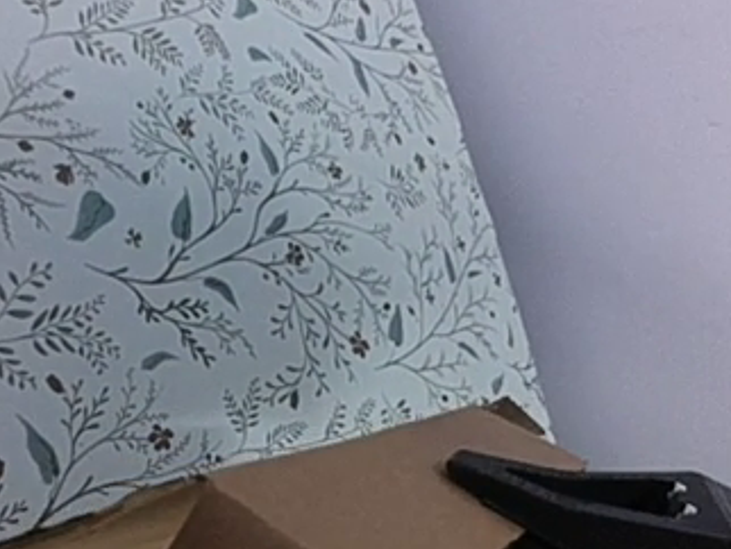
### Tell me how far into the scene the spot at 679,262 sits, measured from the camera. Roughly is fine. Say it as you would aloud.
six hundred ninety-three millimetres

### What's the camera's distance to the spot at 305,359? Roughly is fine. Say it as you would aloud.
four hundred sixty-five millimetres

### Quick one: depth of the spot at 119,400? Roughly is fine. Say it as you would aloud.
three hundred forty-eight millimetres

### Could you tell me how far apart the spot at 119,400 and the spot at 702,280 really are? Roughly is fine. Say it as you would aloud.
five hundred fifty millimetres

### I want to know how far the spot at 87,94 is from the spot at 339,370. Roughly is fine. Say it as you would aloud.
two hundred twenty-eight millimetres

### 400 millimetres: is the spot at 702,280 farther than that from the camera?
yes

